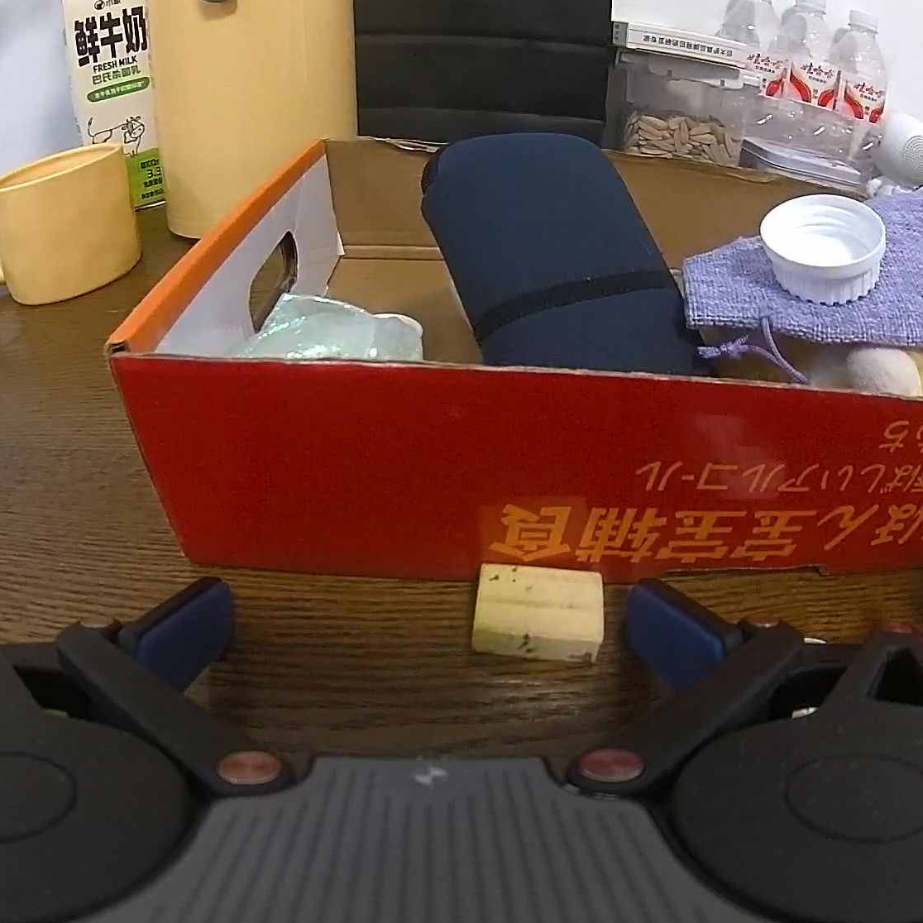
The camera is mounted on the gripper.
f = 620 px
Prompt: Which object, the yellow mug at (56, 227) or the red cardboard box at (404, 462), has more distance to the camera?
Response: The yellow mug is the farther one.

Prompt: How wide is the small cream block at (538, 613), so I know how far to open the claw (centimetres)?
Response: I'd estimate 3.1cm.

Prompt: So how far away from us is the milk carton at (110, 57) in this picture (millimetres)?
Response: The milk carton at (110, 57) sits about 359mm away.

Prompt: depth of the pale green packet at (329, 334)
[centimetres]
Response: 15.5cm from the camera.

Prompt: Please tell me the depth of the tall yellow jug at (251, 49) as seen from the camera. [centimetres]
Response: I'd say 29.3cm.

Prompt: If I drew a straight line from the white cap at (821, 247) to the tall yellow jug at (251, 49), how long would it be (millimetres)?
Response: About 309mm apart.

